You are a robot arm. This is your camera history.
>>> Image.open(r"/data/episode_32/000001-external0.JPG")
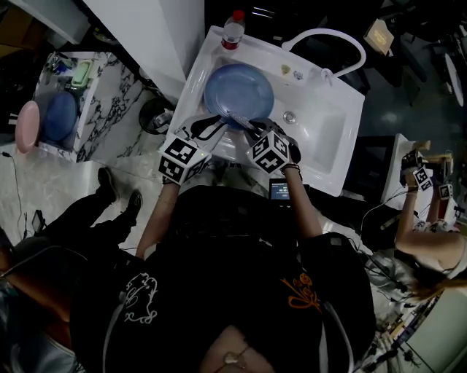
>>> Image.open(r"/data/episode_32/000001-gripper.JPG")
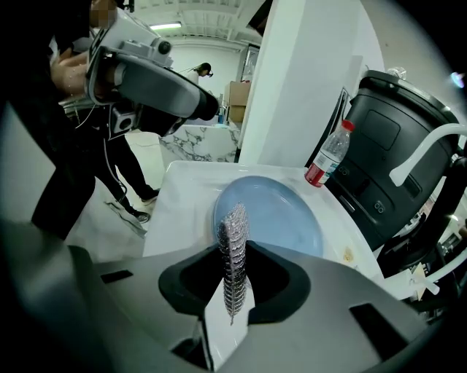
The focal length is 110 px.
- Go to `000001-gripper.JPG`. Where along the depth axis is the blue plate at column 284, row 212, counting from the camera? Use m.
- 0.264 m or so.
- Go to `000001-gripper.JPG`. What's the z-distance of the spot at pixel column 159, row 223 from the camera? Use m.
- The spot at pixel column 159, row 223 sits about 0.160 m away.
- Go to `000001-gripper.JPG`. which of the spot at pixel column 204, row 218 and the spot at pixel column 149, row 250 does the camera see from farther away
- The spot at pixel column 204, row 218 is deeper.
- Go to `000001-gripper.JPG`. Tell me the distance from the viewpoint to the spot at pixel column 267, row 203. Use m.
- About 0.267 m.
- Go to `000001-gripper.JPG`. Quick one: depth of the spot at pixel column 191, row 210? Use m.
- It's roughly 0.201 m from the lens.
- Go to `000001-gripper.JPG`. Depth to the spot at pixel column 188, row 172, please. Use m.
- Looks like 0.261 m.
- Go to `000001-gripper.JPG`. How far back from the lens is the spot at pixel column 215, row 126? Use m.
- Close to 0.567 m.
